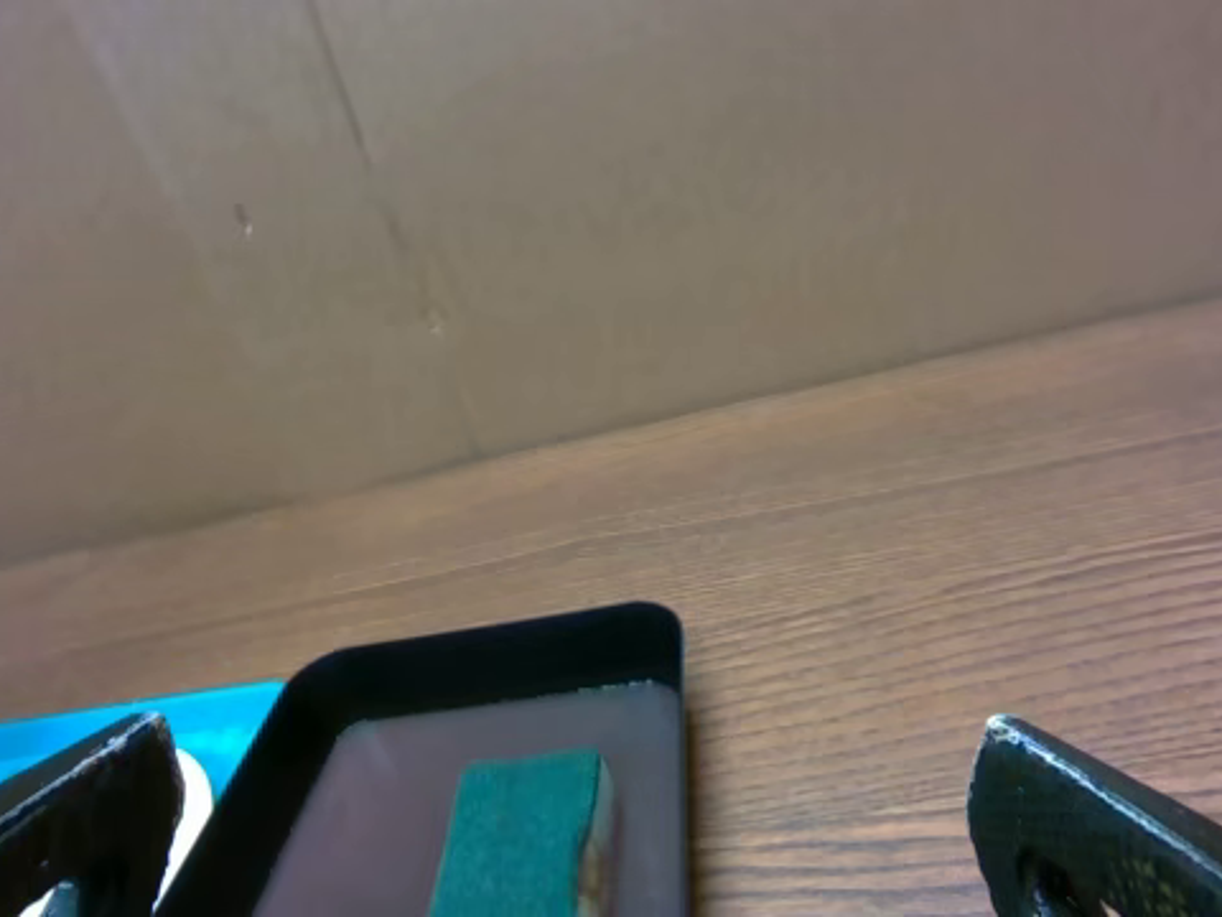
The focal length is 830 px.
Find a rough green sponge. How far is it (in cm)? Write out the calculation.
Location: (530, 829)
Edges: (449, 832), (612, 832)
Apparent size = 612 - 449 = 163 px
Real size ≈ 5.7 cm
Depth = focal length × real size / apparent size = 830 × 5.7 / 163 = 29.0 cm
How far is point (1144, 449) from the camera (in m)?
0.423
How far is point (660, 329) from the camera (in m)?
0.602
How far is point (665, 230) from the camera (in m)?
0.568
